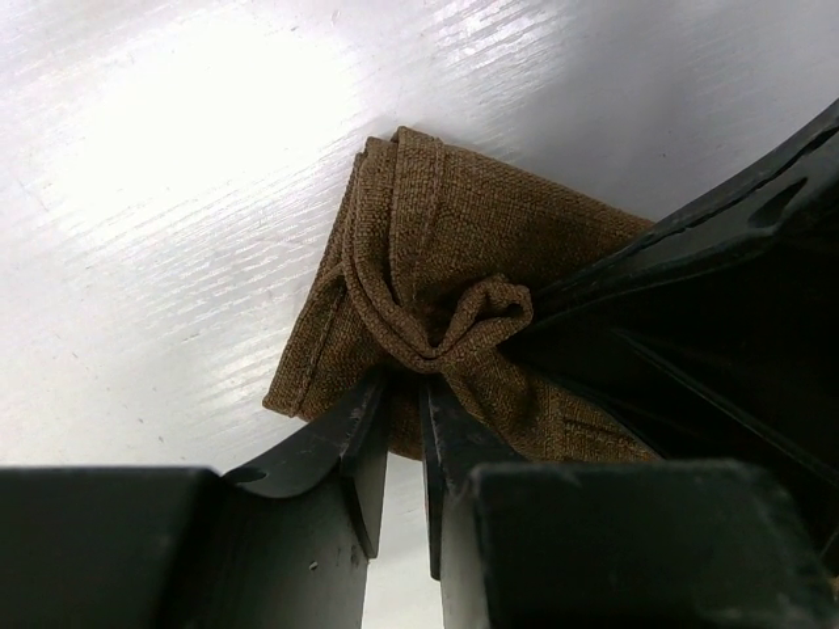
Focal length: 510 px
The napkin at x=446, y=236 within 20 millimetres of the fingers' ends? no
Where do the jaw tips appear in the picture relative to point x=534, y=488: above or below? above
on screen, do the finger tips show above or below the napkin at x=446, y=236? below
